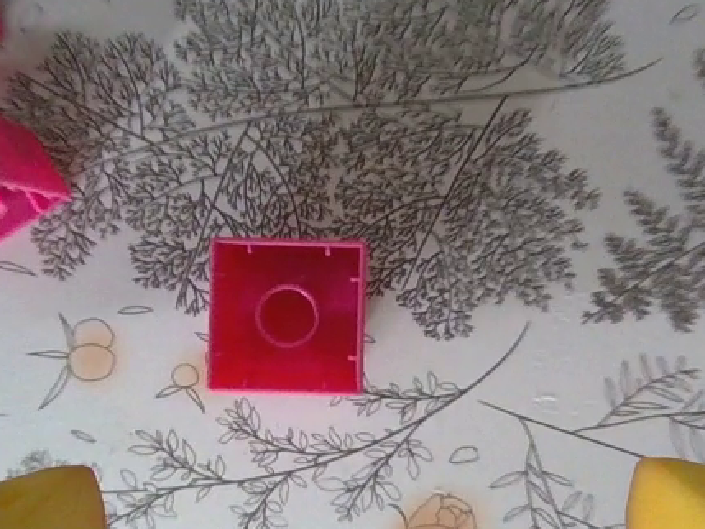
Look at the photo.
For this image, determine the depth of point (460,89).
15.4 centimetres
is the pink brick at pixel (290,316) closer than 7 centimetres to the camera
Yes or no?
no
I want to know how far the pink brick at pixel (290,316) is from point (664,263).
9.2 centimetres
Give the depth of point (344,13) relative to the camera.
15.4 centimetres
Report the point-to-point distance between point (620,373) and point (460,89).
7.9 centimetres
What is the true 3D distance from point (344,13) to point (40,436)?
12.5 centimetres
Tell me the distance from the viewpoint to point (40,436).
15.4 centimetres
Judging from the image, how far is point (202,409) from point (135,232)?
4.5 centimetres
